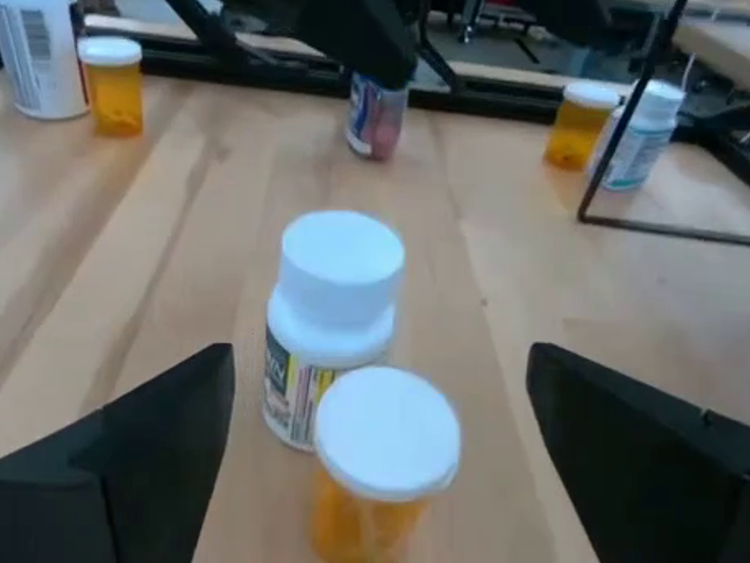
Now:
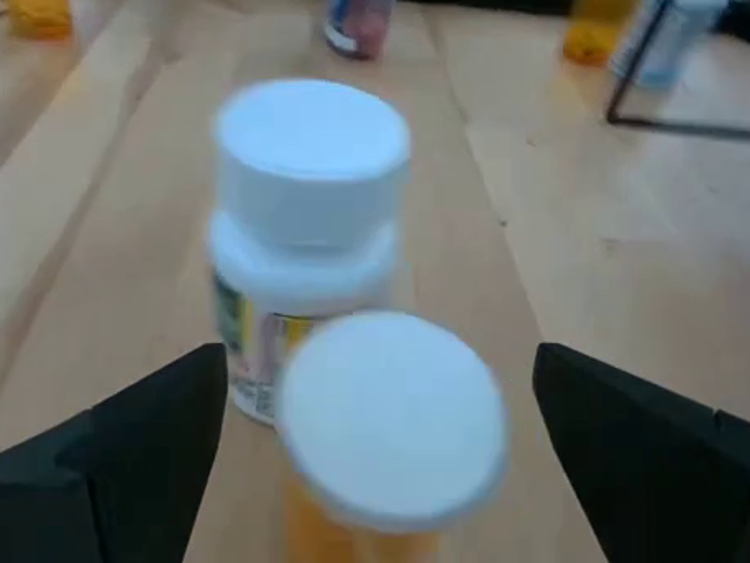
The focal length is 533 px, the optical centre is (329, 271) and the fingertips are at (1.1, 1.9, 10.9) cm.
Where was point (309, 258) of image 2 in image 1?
[336, 329]
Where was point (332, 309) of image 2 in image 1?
[349, 364]
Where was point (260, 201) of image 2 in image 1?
[306, 290]
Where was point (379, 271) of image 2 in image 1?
[383, 340]
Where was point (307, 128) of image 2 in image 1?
[340, 247]
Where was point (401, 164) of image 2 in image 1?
[399, 270]
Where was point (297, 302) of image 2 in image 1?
[326, 359]
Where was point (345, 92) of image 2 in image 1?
[363, 222]
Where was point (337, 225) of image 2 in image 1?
[355, 310]
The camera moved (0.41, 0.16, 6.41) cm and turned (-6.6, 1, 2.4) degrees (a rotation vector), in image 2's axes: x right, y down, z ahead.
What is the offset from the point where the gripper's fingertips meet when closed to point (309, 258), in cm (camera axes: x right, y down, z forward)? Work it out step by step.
Match in image 1: (336, 329)
Lens distortion: small
Corrected for the turn = (336, 329) rotated by (6.6, -1, -2.4) degrees = (328, 267)
Disparity in x = 328 - 309 = 19 px
Pixels from centre = 328 - 329 = -1 px
Depth = (focal length × move right - pixels from centre × move ahead) / disparity = (533 × 0.41 - (-1) × 6.41) / 19 = (218.53 - (-6.41)) / 19 = 224.94 / 19 = 11.8 cm
Right of the camera = (x - centre x) × depth / focal length = (309 - 329) × 11.8 / 533 = -0.4 cm
Down from the camera = (y - centre y) × depth / focal length = (258 - 271) × 11.8 / 533 = -0.3 cm
Offset = (right, down, depth) - fingertips = (-0.4, -0.3, 11.8) - (1.1, 1.9, 10.9) = (-1.5, -2.2, 0.9) cm
If I closed now, would that point be between the fingertips? no
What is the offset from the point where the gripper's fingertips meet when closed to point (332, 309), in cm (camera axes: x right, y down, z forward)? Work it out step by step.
Match in image 1: (349, 364)
Lens distortion: small
Corrected for the turn = (349, 364) rotated by (6.6, -1, -2.4) degrees = (342, 301)
Disparity in x = 342 - 332 = 10 px
Pixels from centre = 342 - 329 = 13 px
Depth = (focal length × move right - pixels from centre × move ahead) / disparity = (533 × 0.41 - 13 × 6.41) / 10 = (218.53 - 83.33) / 10 = 135.2 / 10 = 13.5 cm
Right of the camera = (x - centre x) × depth / focal length = (332 - 329) × 13.5 / 533 = 0.1 cm
Down from the camera = (y - centre y) × depth / focal length = (309 - 271) × 13.5 / 533 = 1.0 cm
Offset = (right, down, depth) - fingertips = (0.1, 1.0, 13.5) - (1.1, 1.9, 10.9) = (-1.0, -0.9, 2.6) cm
If I closed now, would that point be between the fingertips? no
